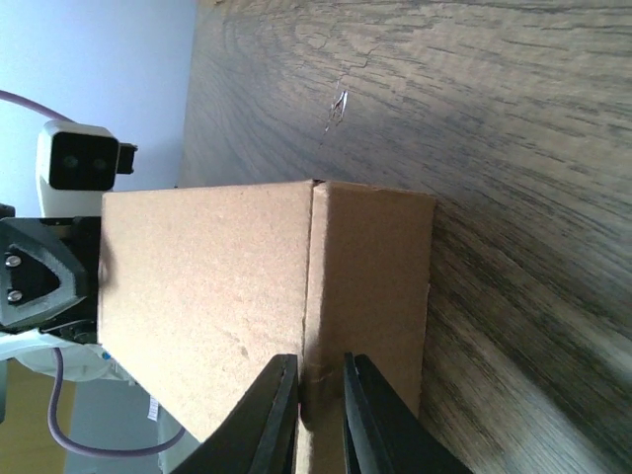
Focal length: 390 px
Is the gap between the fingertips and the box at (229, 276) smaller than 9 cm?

yes

